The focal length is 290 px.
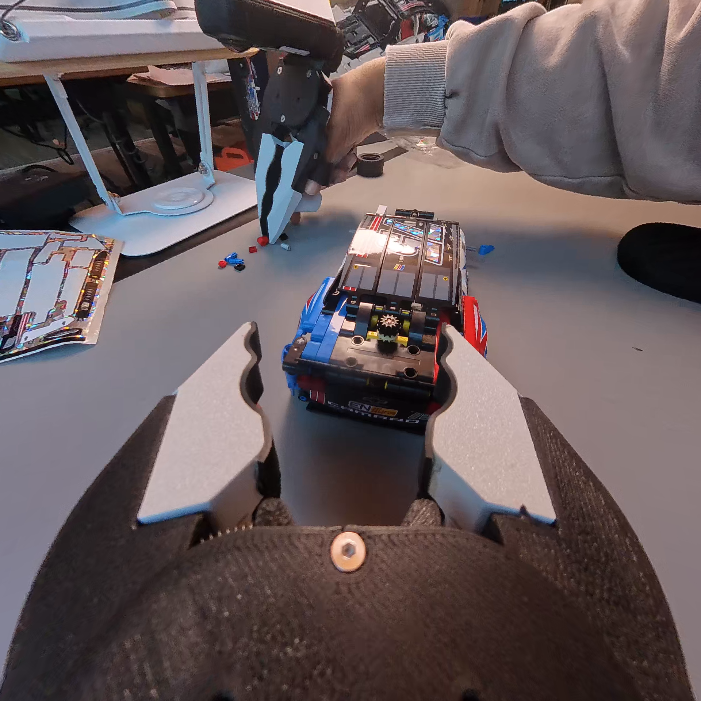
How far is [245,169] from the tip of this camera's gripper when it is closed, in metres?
0.482

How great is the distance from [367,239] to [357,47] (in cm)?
48.8

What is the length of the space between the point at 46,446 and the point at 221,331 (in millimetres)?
124

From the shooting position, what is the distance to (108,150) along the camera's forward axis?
2317 millimetres

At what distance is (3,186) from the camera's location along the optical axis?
1.043 ft

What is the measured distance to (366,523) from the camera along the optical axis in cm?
15.1

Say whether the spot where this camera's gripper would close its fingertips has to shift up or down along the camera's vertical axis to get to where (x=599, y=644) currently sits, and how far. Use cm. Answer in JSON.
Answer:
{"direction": "down", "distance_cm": 5.6}

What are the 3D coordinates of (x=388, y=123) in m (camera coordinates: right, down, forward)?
(0.038, -0.228, 0.296)

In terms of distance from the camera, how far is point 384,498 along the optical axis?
15.9 centimetres

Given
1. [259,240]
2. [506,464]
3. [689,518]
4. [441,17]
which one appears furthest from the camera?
[441,17]

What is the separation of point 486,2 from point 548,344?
23.781 feet

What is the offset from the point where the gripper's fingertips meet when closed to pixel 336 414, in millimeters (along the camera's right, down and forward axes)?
(-9, 56, 38)

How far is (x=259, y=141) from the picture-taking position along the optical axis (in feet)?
1.009

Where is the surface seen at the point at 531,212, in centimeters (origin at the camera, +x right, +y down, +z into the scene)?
(23.9, -18.2, 38.8)

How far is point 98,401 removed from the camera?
198 millimetres

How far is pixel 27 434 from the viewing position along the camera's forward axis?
7.17 inches

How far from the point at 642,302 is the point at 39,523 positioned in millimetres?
458

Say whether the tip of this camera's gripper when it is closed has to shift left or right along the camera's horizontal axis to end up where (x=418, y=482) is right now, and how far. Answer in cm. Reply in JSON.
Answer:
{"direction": "right", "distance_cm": 3.8}

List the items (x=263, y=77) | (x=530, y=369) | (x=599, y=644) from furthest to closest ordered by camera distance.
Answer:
(x=263, y=77)
(x=530, y=369)
(x=599, y=644)

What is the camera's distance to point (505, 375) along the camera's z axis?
0.214m

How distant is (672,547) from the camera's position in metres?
0.144

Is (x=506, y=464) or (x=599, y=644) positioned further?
(x=506, y=464)

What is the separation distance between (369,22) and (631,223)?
1.600 ft

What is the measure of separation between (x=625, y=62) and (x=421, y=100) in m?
0.155

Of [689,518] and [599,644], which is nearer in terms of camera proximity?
[599,644]

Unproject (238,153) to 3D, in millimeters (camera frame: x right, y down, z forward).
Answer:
(-630, -1103, 1651)
